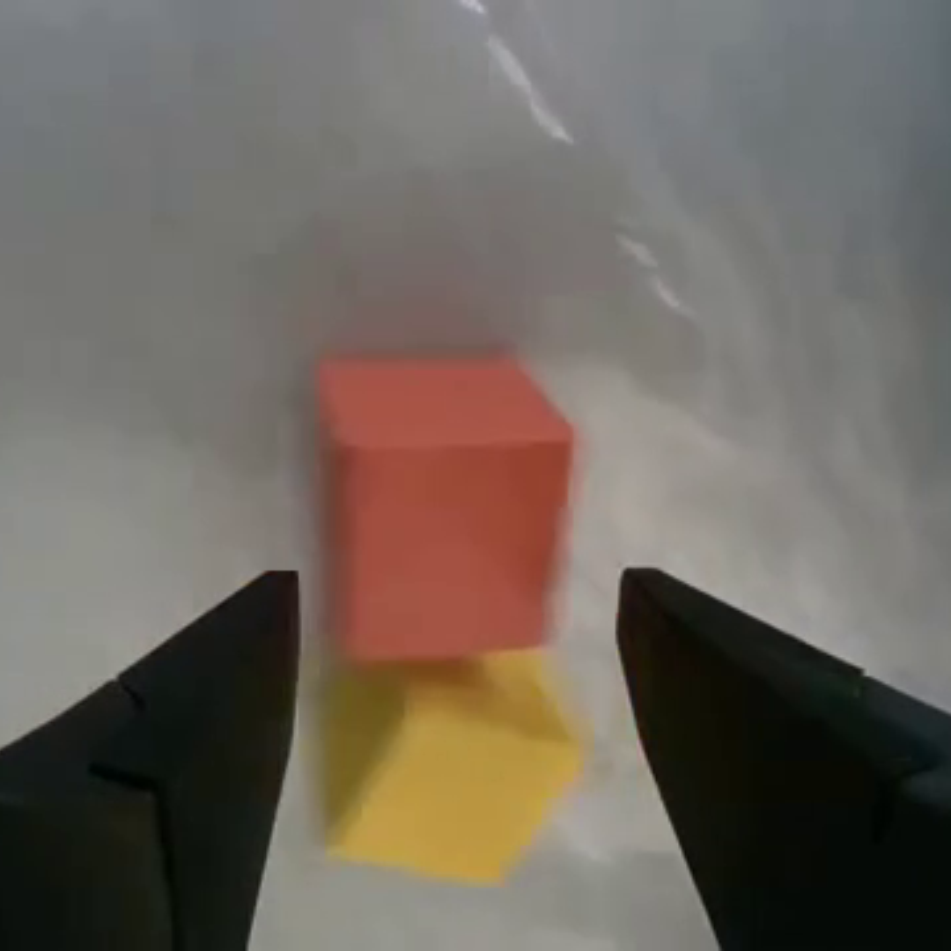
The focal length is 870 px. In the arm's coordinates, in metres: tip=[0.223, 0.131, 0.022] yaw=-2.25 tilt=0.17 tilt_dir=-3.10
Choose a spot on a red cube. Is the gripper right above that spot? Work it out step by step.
Red cube: pixel (447, 437)
Going straight down, the gripper lands at: (481, 616)
Error right in the image: about -0.004 m
Error up in the image: about 0.025 m
Image right, in the arm's axes = (cos(yaw), sin(yaw)) = (cos(-2.25), sin(-2.25)) = (-0.628, -0.778)
Image up, in the arm's axes = (-sin(yaw), cos(yaw)) = (0.778, -0.628)
Move = error right * image right + error up * image up = -0.004 * (-0.628, -0.778) + 0.025 * (0.778, -0.628) = (0.022, -0.013) m
New position = tip + move = (0.223, 0.131) + (0.022, -0.013) = (0.245, 0.118) m
Distance to move = sqrt(0.022^2 + (-0.013)^2) = 0.026 m
Lined up (within 0.02 m)? 0.026 >= 0.02, so no
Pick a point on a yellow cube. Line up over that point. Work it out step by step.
Yellow cube: pixel (447, 730)
Going straight down, the gripper lands at: (481, 616)
Error right in the image: about -0.006 m
Error up in the image: about -0.012 m
Image right, in the arm's axes = (cos(yaw), sin(yaw)) = (cos(-2.25), sin(-2.25)) = (-0.628, -0.778)
Image up, in the arm's axes = (-sin(yaw), cos(yaw)) = (0.778, -0.628)
Move = error right * image right + error up * image up = -0.006 * (-0.628, -0.778) + (-0.012) * (0.778, -0.628) = (-0.006, 0.012) m
New position = tip + move = (0.223, 0.131) + (-0.006, 0.012) = (0.217, 0.143) m
Distance to move = sqrt((-0.006)^2 + 0.012^2) = 0.013 m
Already lined up (within 0.02 m)? 0.013 < 0.02, so yes
